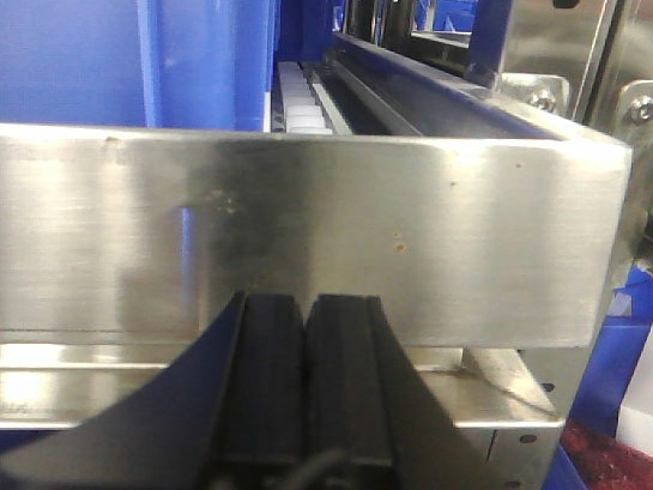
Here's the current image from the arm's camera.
- Between pixel (x=412, y=122) and the steel shelf lip at pixel (x=283, y=229), which is further from where the shot was taken? Answer in a sentence.
- Ranking the steel shelf lip at pixel (x=283, y=229) and pixel (x=412, y=122) by depth, the farther comes out as pixel (x=412, y=122).
- Between pixel (x=249, y=358) and pixel (x=233, y=215), which is further from where the shot was taken? Answer in a sentence.
- Ranking pixel (x=233, y=215) and pixel (x=249, y=358) by depth, the farther comes out as pixel (x=233, y=215).
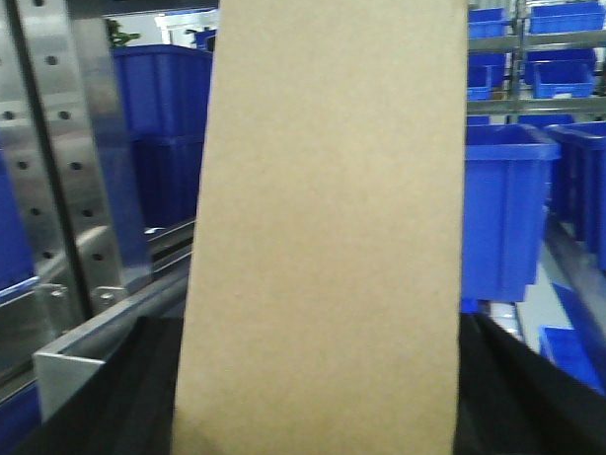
- Between the cardboard box at pixel (x=329, y=231) and pixel (x=602, y=167), which is further from where the shot was taken? Answer in a sentence.
- Ranking pixel (x=602, y=167) and the cardboard box at pixel (x=329, y=231) by depth, the farther comes out as pixel (x=602, y=167).
